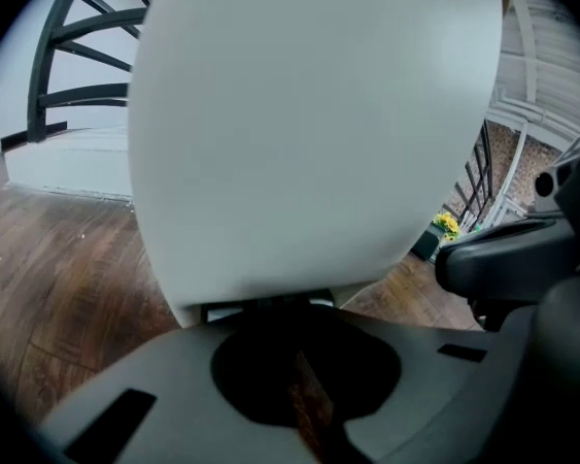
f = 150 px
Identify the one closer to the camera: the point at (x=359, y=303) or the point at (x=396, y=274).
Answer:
the point at (x=359, y=303)
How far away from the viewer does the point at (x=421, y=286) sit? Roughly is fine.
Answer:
352 mm
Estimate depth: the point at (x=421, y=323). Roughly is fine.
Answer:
236 mm
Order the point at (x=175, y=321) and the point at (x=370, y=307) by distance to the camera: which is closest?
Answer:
the point at (x=175, y=321)
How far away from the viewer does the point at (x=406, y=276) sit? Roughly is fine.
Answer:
377 mm
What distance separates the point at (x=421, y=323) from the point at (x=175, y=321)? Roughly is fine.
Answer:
435 mm
